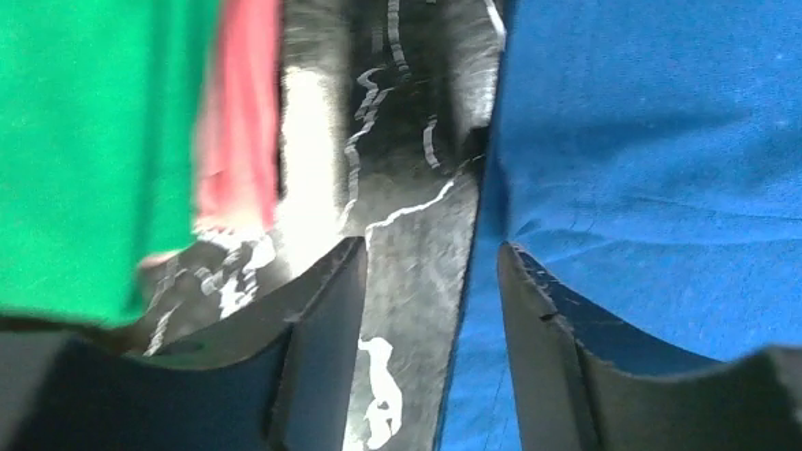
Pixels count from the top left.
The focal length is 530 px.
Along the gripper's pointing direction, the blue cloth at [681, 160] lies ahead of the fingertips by 0.04 metres.
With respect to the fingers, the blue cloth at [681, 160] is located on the right.
